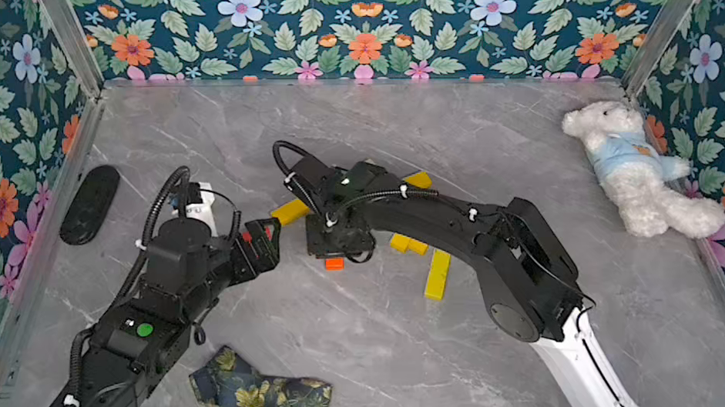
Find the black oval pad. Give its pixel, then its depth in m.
(95, 188), 1.019 m
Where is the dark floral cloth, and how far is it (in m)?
(227, 379), 0.807 m
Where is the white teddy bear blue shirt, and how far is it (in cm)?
(636, 176), 96.4 cm
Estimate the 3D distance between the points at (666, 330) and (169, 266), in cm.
77.4
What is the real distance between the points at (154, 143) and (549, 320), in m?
0.829
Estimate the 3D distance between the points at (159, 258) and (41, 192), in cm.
62.2
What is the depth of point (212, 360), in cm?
82.9
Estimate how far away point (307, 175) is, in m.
0.793
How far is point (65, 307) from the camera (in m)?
0.918
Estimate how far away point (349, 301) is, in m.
0.921
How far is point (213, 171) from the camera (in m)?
1.088
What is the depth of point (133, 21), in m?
1.141
